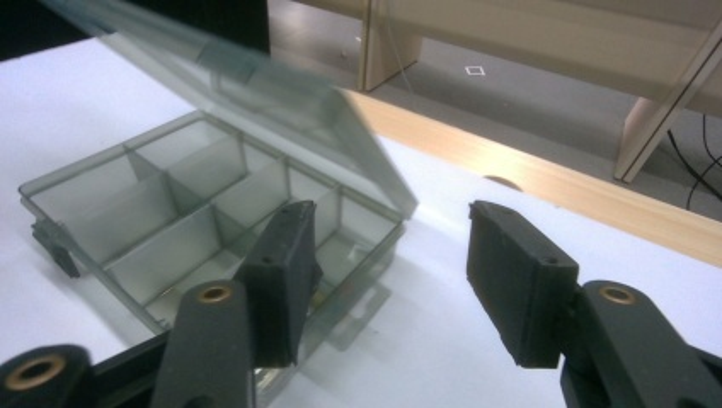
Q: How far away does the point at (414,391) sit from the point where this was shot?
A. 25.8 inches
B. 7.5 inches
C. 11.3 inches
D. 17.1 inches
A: B. 7.5 inches
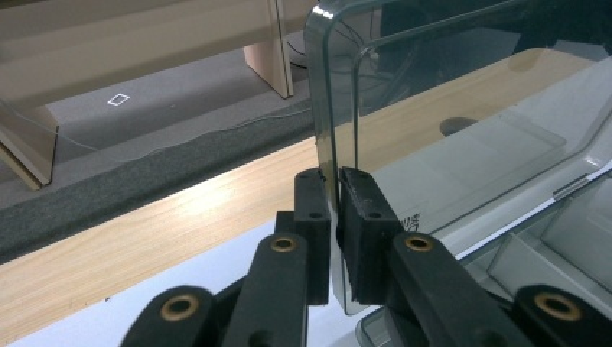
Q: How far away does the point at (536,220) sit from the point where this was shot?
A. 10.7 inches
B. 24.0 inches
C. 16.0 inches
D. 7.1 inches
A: D. 7.1 inches
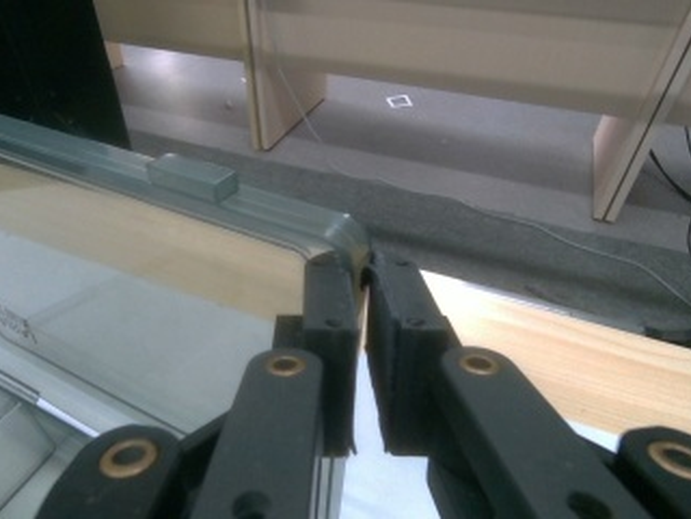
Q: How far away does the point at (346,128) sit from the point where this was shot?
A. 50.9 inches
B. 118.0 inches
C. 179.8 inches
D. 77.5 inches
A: D. 77.5 inches
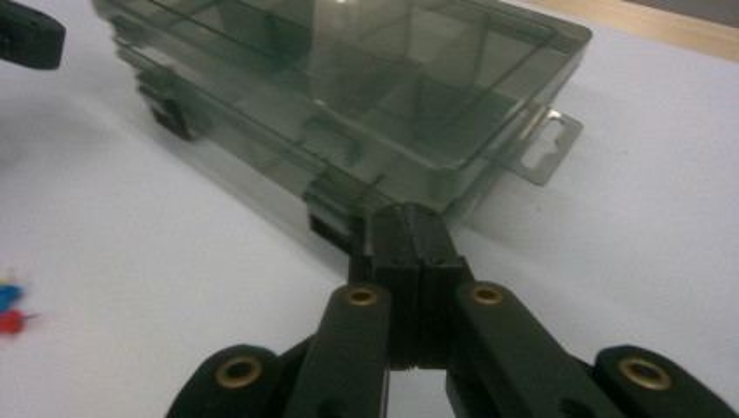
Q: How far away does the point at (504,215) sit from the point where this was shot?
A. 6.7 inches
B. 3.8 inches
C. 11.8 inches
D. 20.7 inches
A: A. 6.7 inches
